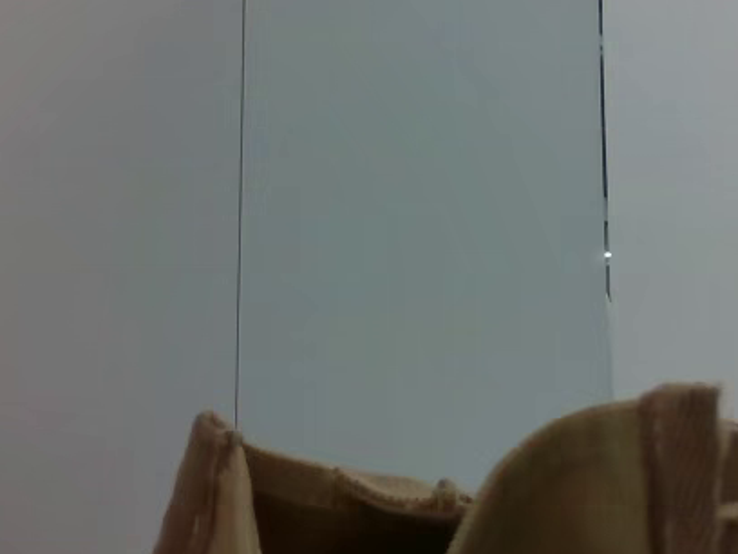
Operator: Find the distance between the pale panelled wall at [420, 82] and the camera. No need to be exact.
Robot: About 78 cm from the camera.
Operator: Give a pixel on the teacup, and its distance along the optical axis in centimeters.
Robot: No teacup in view, so I can't say.
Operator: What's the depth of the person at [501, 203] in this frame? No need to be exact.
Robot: I don't see the person anywhere in the frame.
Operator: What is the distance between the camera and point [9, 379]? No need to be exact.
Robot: Close to 51 cm.
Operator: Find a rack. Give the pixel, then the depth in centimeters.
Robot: I can't spot any rack.
